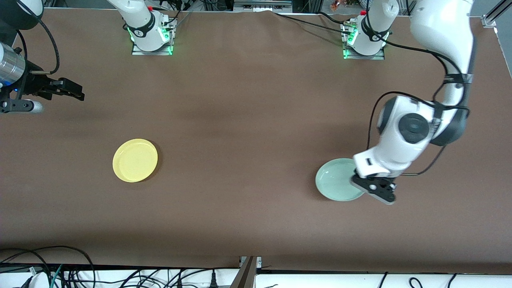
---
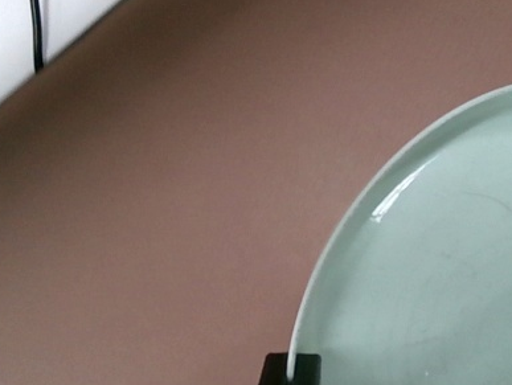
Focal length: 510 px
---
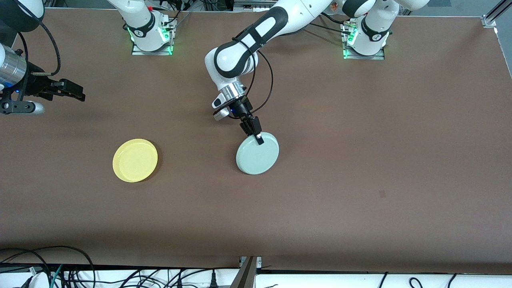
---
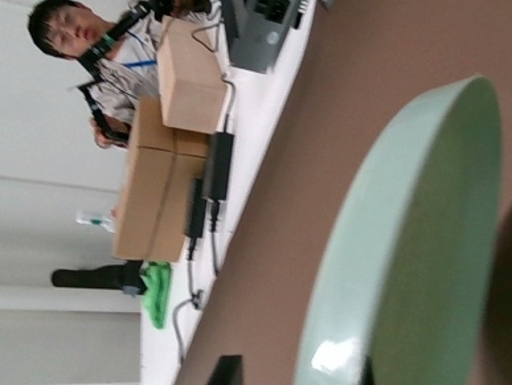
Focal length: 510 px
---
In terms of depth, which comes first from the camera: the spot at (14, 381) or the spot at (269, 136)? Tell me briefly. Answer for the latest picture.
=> Looks like the spot at (269, 136).
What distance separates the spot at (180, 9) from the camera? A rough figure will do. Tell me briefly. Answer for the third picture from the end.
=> 0.37m from the camera.
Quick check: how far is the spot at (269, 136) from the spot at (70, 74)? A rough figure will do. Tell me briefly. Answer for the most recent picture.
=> It comes to 1.78m.
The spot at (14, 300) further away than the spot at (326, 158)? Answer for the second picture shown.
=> Yes.
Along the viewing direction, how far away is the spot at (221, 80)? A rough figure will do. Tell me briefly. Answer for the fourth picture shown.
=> Approximately 0.93m.
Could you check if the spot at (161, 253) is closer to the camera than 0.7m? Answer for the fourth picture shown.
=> No.
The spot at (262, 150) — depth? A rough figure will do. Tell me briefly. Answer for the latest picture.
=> Roughly 0.68m from the viewpoint.
